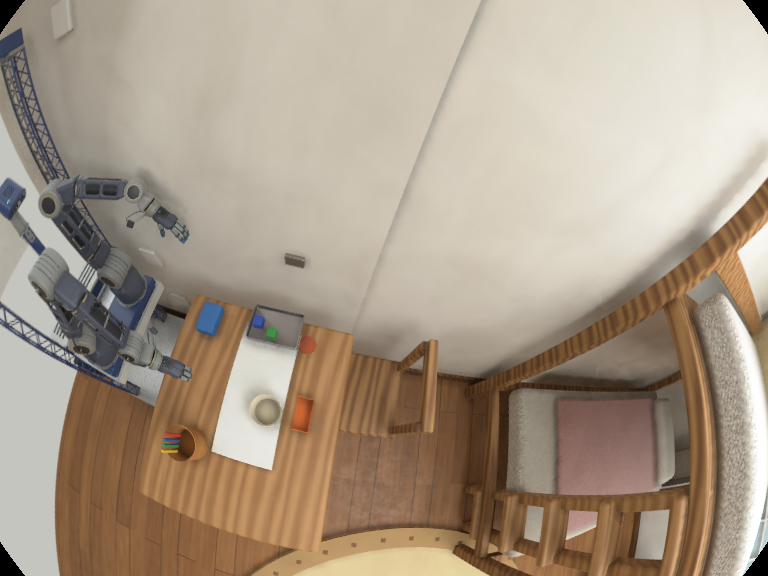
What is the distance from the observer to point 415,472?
1.501 m

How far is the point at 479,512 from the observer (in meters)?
1.189

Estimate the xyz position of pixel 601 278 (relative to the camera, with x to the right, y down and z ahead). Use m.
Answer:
(0.782, -0.034, 0.784)

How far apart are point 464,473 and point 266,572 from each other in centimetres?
145.4

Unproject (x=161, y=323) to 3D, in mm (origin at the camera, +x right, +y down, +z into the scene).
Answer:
(-1448, 231, 1390)

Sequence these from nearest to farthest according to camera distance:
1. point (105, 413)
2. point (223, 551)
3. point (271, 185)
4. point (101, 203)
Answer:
point (271, 185) → point (101, 203) → point (223, 551) → point (105, 413)

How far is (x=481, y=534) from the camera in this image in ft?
3.494

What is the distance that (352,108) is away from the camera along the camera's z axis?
1.504 feet

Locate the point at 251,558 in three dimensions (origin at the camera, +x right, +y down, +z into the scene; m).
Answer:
(-0.794, 1.622, 0.952)

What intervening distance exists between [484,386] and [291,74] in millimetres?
1805

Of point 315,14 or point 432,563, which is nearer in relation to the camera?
point 315,14

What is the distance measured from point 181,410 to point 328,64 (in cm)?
110.7

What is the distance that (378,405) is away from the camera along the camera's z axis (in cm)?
123.7

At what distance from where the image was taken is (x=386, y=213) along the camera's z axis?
2.260 feet

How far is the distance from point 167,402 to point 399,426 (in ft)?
3.041

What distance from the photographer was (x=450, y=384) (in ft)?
6.155

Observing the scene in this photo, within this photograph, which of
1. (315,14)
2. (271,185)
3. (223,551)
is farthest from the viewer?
(223,551)

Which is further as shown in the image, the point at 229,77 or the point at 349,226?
the point at 349,226

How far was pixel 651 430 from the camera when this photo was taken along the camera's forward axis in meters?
1.386

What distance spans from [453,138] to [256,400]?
931 mm

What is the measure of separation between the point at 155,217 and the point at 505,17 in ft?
3.318

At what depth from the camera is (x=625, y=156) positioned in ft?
1.366
